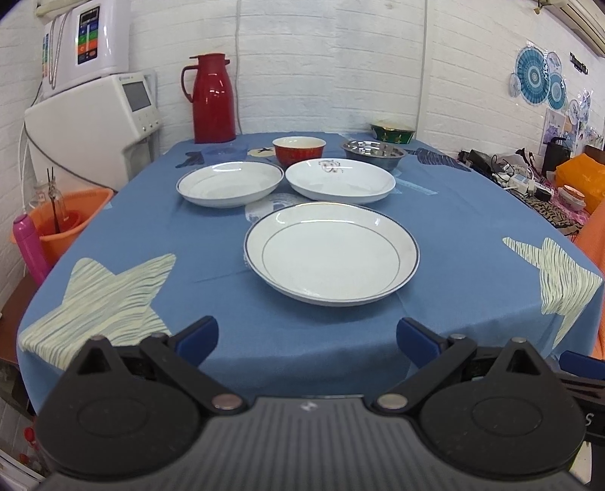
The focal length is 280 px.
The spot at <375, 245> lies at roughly 0.312 metres from the camera.
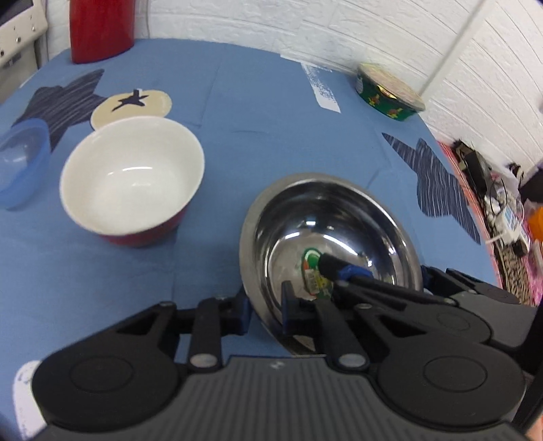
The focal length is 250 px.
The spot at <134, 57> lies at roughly 0.314 metres from the camera.
